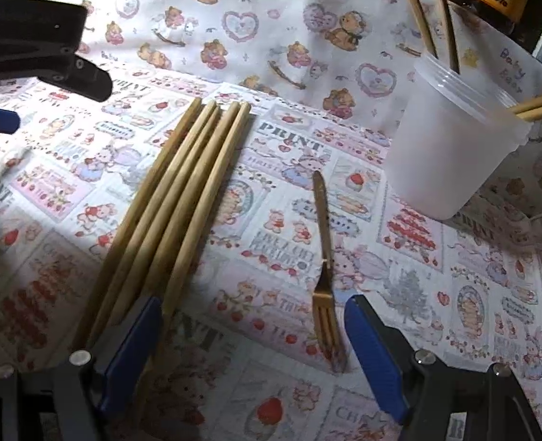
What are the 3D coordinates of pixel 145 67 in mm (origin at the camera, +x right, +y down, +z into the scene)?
(-141, -175, 279)

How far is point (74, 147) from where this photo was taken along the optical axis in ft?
0.604

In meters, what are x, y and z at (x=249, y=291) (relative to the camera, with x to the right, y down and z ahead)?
(-0.011, 0.035, 0.143)

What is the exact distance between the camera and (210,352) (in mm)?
120

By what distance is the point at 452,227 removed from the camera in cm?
20.1

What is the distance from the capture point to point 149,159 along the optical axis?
187 mm

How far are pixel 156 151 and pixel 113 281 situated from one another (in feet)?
0.339

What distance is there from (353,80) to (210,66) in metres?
0.144

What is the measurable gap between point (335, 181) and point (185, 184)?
10.4cm

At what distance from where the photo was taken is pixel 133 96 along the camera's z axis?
0.780 ft

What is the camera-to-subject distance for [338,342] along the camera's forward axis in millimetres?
133

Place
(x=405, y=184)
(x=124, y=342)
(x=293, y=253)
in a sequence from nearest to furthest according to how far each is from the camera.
1. (x=124, y=342)
2. (x=293, y=253)
3. (x=405, y=184)

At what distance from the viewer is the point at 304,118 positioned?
0.253 m

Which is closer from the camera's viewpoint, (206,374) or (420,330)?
(206,374)

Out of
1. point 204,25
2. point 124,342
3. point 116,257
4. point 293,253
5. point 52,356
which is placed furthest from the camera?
point 204,25

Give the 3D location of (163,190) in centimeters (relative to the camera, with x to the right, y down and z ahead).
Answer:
(-6.4, -1.8, 16.6)

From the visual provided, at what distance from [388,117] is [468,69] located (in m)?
0.094

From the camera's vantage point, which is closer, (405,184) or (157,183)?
(157,183)

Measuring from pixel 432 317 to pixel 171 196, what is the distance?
17.2 centimetres

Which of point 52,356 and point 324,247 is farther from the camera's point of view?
point 324,247

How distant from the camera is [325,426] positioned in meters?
0.105

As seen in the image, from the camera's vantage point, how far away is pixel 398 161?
20.5 cm

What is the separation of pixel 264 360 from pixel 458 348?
11.8cm
